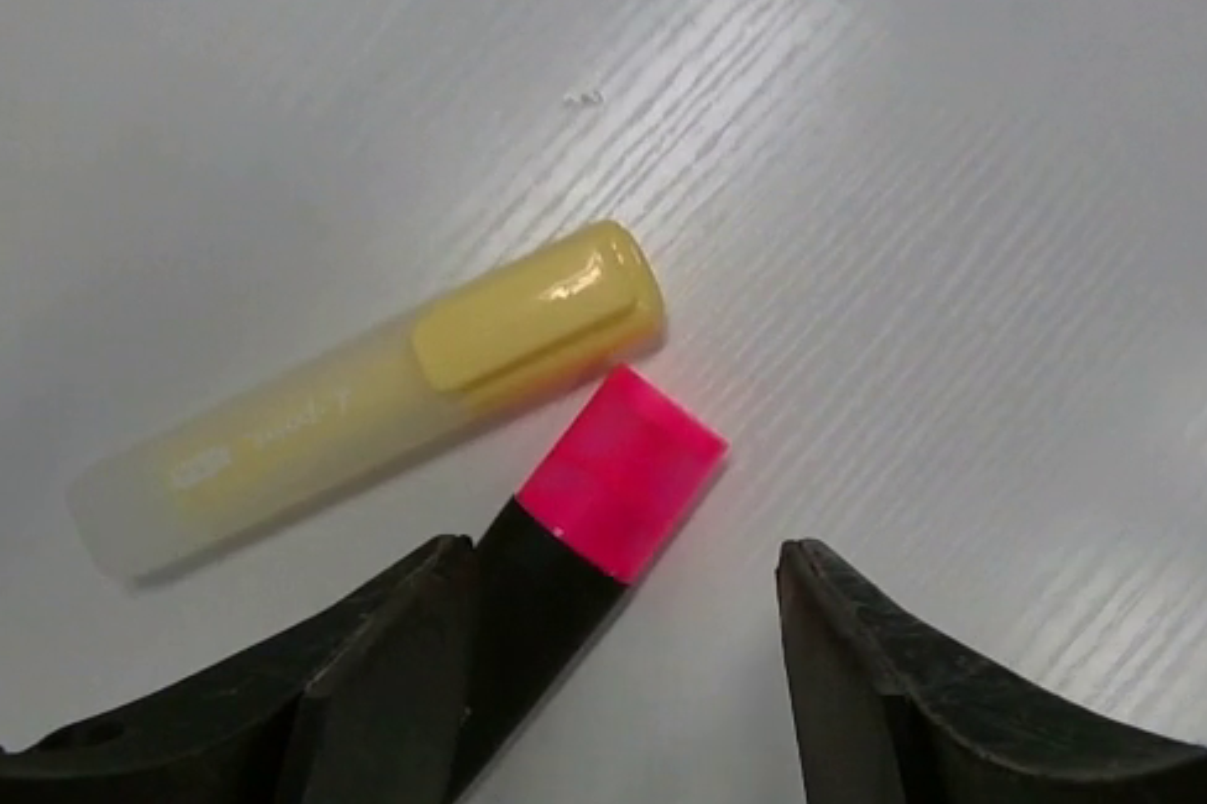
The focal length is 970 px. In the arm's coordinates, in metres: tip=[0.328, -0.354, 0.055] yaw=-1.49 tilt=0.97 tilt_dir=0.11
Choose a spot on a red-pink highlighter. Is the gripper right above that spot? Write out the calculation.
Red-pink highlighter: pixel (617, 486)
Going straight down, the gripper lands at: (632, 553)
Gap right in the picture ≈ -0.003 m
Gap up in the picture ≈ 0.012 m
Picture right, in the arm's axes = (cos(yaw), sin(yaw)) = (cos(-1.49), sin(-1.49)) = (0.081, -0.997)
Picture up, in the arm's axes = (-sin(yaw), cos(yaw)) = (0.997, 0.081)
Move = gap right × picture right + gap up × picture up = -0.003 × (0.081, -0.997) + 0.012 × (0.997, 0.081) = (0.012, 0.004) m
Goal = tip + move = (0.328, -0.354) + (0.012, 0.004) = (0.340, -0.350) m
Distance to move = √(0.012² + 0.004²) = 0.013 m
Lined up (within 0.02 m)? 0.013 < 0.02, so yes
